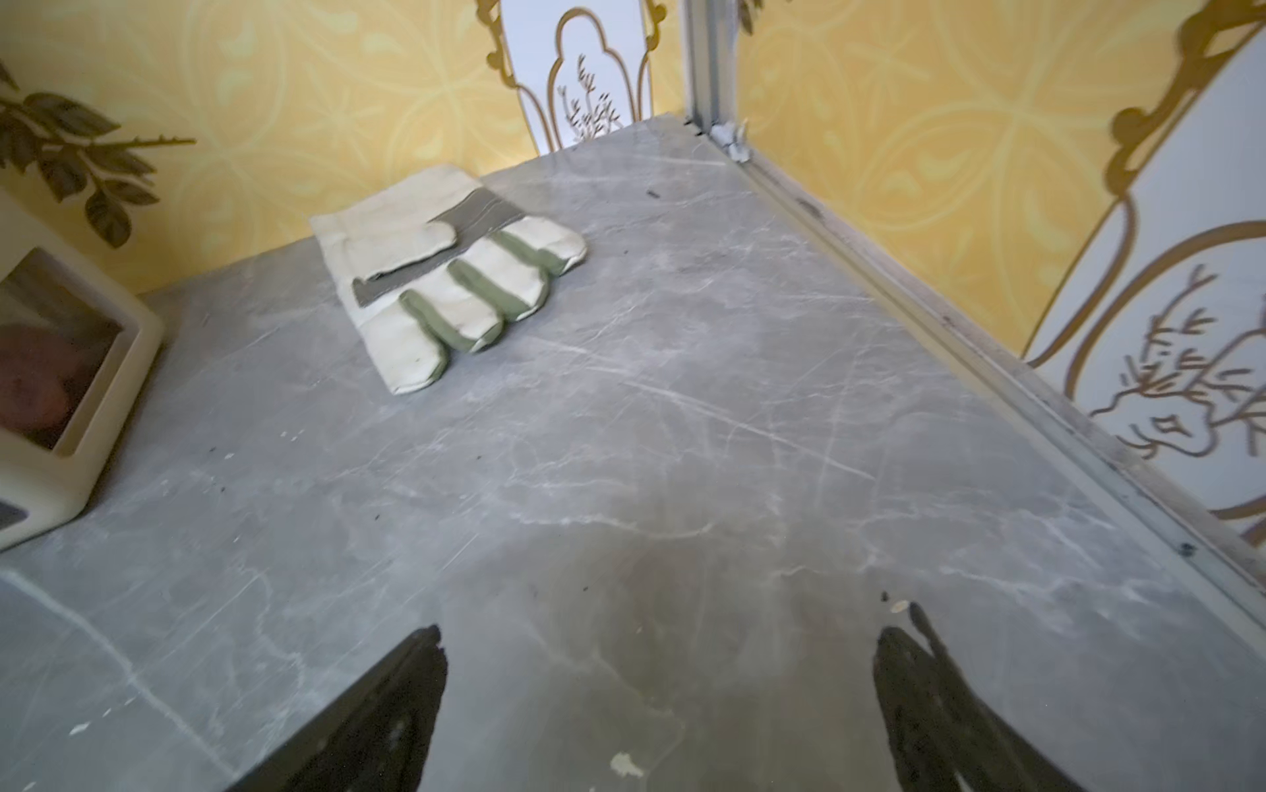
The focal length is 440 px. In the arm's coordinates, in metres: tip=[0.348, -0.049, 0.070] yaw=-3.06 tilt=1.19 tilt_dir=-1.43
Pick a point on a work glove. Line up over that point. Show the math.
Work glove: pixel (446, 274)
Where the gripper would land: (678, 708)
Error right in the picture ≈ -0.144 m
Error up in the picture ≈ 0.227 m
Picture right, in the arm's axes = (cos(yaw), sin(yaw)) = (cos(-3.06), sin(-3.06)) = (-0.997, -0.082)
Picture up, in the arm's axes = (-sin(yaw), cos(yaw)) = (0.082, -0.997)
Move = error right × picture right + error up × picture up = -0.144 × (-0.997, -0.082) + 0.227 × (0.082, -0.997) = (0.162, -0.215) m
Goal = tip + move = (0.348, -0.049) + (0.162, -0.215) = (0.510, -0.264) m
Length of the move = √(0.162² + (-0.215)²) = 0.269 m
Already lined up (within 0.02 m)? 0.269 ≥ 0.02, so no
